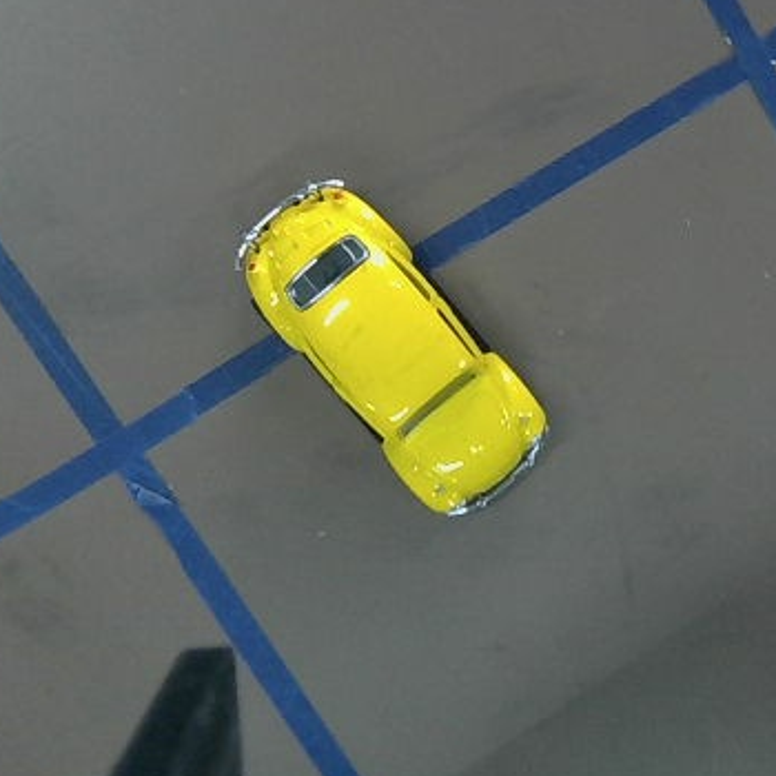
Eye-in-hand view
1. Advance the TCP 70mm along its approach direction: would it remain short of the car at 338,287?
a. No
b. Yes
b.
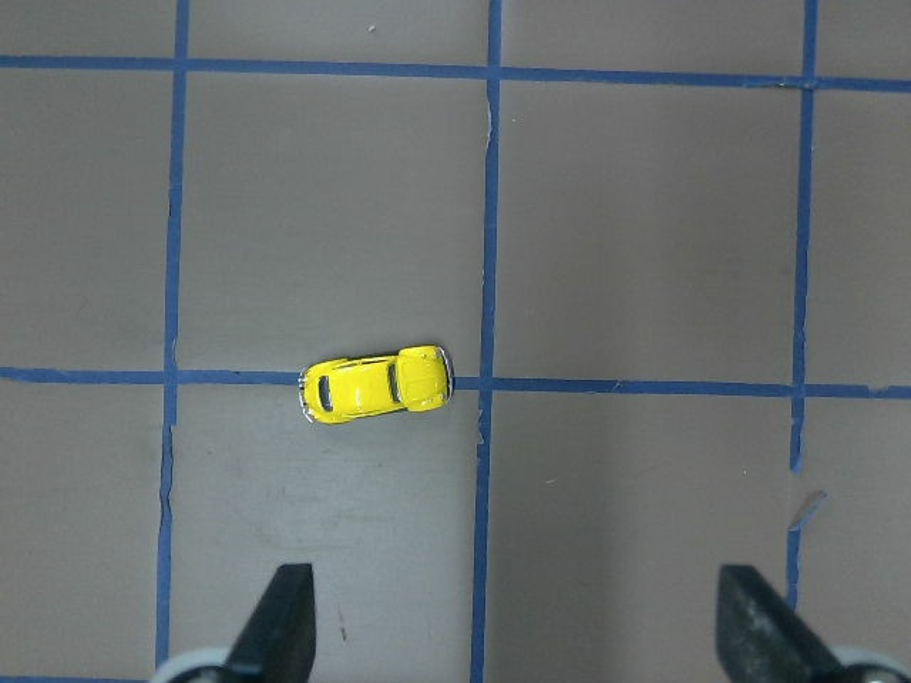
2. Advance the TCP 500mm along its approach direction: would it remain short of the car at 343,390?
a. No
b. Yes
a.
